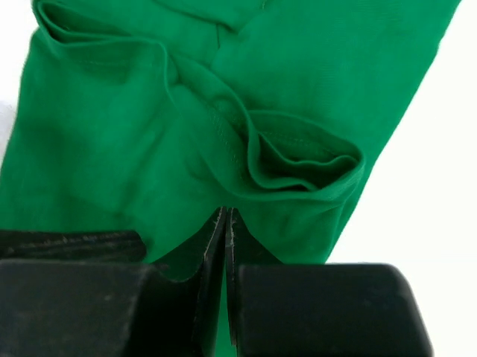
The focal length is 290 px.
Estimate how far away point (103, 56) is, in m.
0.17
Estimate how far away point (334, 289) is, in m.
0.03
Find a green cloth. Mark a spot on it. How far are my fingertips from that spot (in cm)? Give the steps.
Where the fingertips would meet: pixel (226, 215), depth ≈ 14.9 cm
Green cloth: pixel (168, 111), depth ≈ 17.6 cm
Forward = object depth - fingertip depth = 17.6 - 14.9 = 2.7 cm
Right of the fingertips ≈ -3.6 cm
Down from the fingertips ≈ -6.0 cm
Total distance = √(forward² + right² + down²) = √(2.7² + (-3.6)² + (-6.0)²) = 7.5 cm
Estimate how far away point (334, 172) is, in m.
0.15
